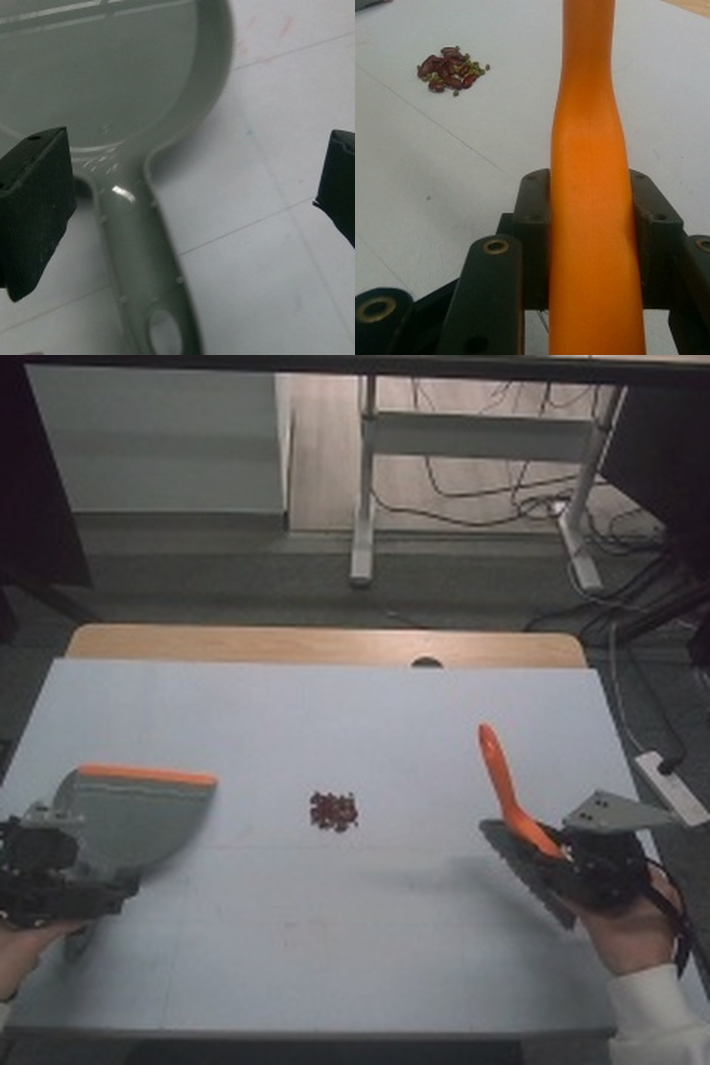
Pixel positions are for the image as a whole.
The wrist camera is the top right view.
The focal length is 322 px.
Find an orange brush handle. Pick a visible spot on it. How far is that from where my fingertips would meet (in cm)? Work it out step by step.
Where the fingertips would meet: pixel (579, 202), depth ≈ 11.2 cm
Orange brush handle: pixel (589, 148), depth ≈ 9.6 cm
Forward = object depth - fingertip depth = 9.6 - 11.2 = -1.6 cm
Right of the fingertips ≈ 0.2 cm
Down from the fingertips ≈ -1.7 cm
Total distance = √(forward² + right² + down²) = √((-1.6)² + 0.2² + (-1.7)²) = 2.3 cm
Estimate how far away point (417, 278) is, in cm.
18.1
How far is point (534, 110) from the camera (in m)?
0.26
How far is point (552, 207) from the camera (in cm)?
8.9
